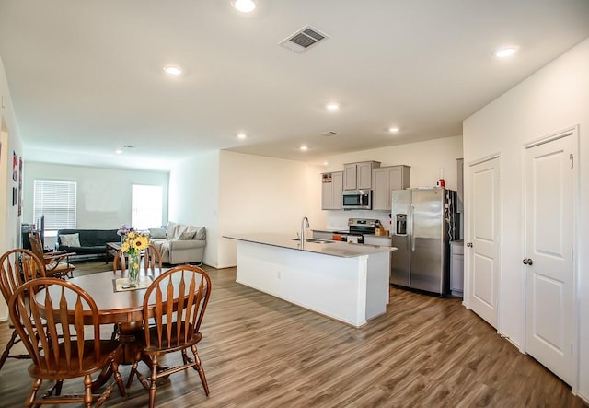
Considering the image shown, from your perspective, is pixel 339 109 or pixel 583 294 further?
pixel 339 109

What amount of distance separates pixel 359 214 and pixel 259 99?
4083 millimetres

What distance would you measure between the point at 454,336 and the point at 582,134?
2.31 m

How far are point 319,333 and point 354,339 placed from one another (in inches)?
15.3

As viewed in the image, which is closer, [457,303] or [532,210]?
[532,210]

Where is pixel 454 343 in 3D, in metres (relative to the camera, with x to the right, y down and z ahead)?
(1.68, 1.46, 3.29)

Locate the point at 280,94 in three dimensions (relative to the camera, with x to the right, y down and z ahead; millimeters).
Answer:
(-164, -1260, 3600)

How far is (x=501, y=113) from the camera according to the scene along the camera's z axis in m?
3.52

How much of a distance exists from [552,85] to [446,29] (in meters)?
1.29

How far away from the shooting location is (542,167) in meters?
2.87

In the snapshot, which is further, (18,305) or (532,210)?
(532,210)

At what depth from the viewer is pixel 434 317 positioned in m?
4.07

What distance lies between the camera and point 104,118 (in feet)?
15.4

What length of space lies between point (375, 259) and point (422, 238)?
1.61 meters

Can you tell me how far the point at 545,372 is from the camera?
8.88ft

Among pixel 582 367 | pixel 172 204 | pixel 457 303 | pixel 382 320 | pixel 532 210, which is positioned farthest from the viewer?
pixel 172 204

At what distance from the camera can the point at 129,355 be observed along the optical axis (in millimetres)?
2467

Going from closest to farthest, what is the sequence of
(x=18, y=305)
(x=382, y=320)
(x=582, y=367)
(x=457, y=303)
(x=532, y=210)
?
(x=18, y=305), (x=582, y=367), (x=532, y=210), (x=382, y=320), (x=457, y=303)

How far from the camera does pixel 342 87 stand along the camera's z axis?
11.1ft

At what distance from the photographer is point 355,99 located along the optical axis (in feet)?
12.1

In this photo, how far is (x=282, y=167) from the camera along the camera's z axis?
820cm

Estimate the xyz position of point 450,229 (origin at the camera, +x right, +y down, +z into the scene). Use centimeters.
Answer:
(255, 42, 512)

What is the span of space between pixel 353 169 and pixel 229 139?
268cm
